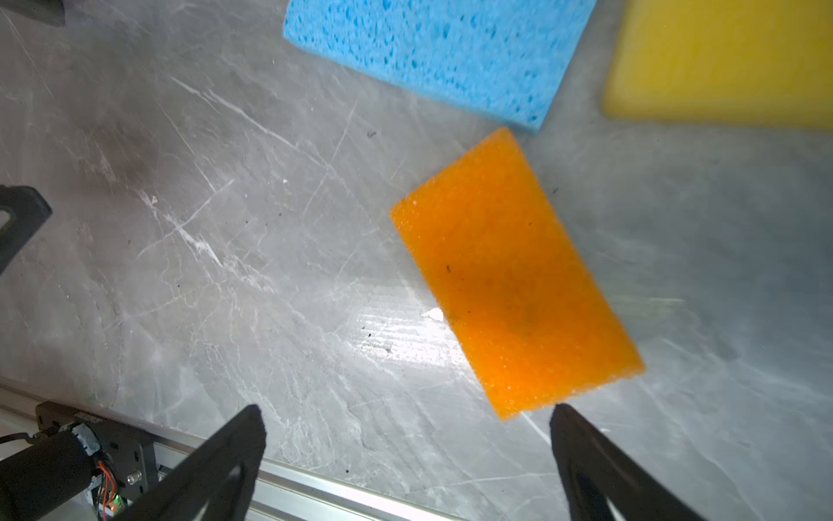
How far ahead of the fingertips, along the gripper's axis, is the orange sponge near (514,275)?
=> 5.6 centimetres
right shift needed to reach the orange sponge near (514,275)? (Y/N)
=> Y
